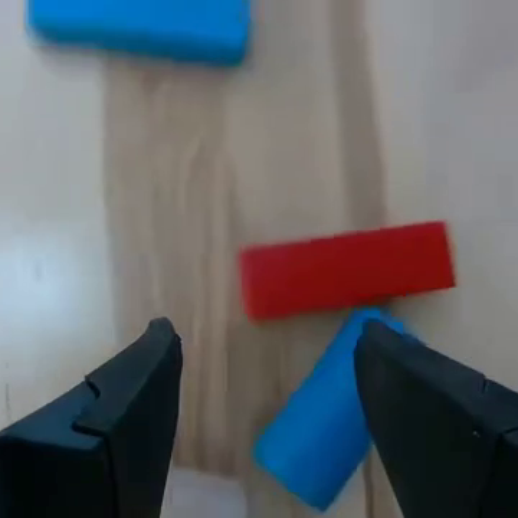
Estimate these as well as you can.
Operator: Please estimate how far the red block lies ahead of the gripper tips along its pointing axis. (in inches) Leave out the unit.
Robot: 2.1
Operator: How far forward of the tool tip is the blue cylinder, along the tool axis in inches? Leave out the unit.
Robot: 0.7
Operator: Camera view: the red block left or right of the gripper?
Robot: right
Operator: quick check: the blue cylinder left or right of the tool tip
Robot: right
Operator: How much should the hand move up or down, in its own frame, to line up with the blue cylinder in inches? Leave out the unit. Positive means up.
Robot: -1.7
